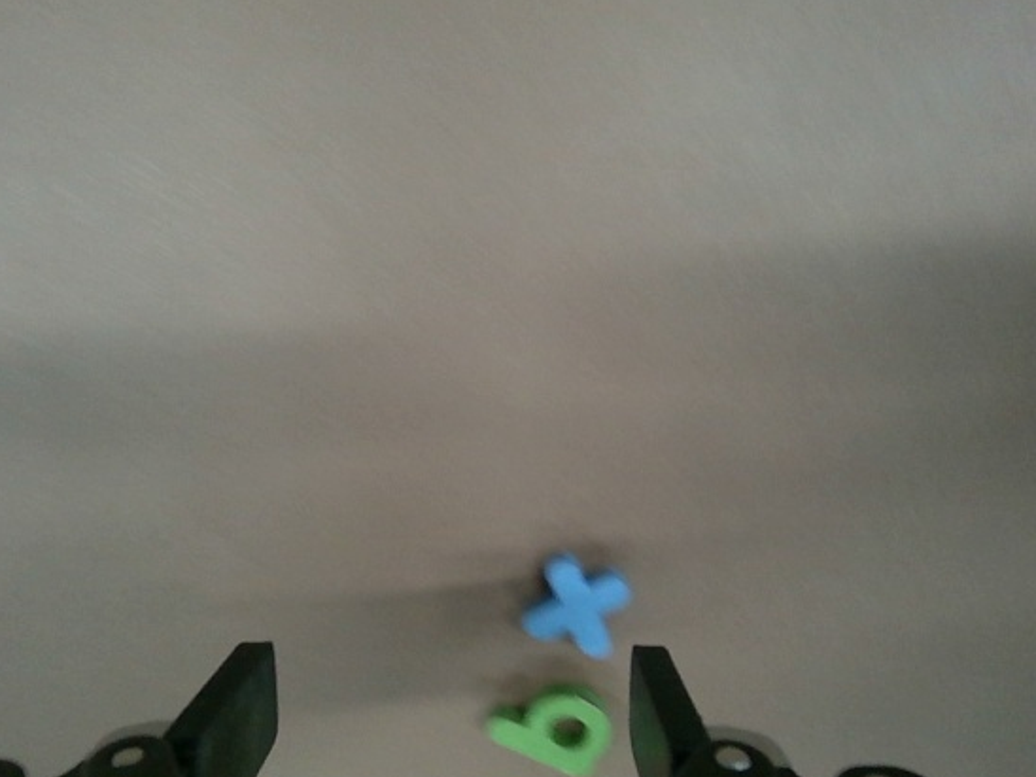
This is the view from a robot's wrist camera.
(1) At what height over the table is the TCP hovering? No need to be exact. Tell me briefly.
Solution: The fingertips are 5 centimeters off the table.
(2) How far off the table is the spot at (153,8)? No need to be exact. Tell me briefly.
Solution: Relative to the table, the height of the spot at (153,8) is 0 centimeters.
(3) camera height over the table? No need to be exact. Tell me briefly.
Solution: The lens's height over the table is 19 centimeters.
